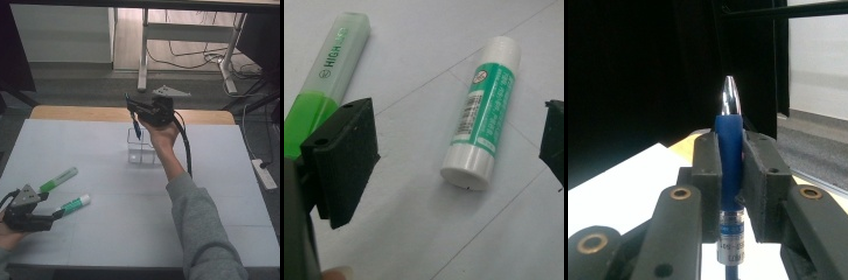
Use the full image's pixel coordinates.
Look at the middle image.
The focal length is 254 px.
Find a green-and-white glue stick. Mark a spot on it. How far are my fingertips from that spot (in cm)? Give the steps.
Where the fingertips would meet: at (453, 129), depth ≈ 10.8 cm
Green-and-white glue stick: at (484, 114), depth ≈ 13.1 cm
Ahead = object depth - fingertip depth = 13.1 - 10.8 = 2.3 cm
Right of the fingertips ≈ 1.7 cm
Down from the fingertips ≈ -0.8 cm
Total distance = sqrt(ahead^2 + right^2 + down^2) = sqrt(2.3^2 + 1.7^2 + (-0.8)^2) = 3.0 cm
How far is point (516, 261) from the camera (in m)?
0.120
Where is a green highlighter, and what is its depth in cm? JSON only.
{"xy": [326, 75], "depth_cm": 15.6}
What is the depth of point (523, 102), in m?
0.165
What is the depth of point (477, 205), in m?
0.132
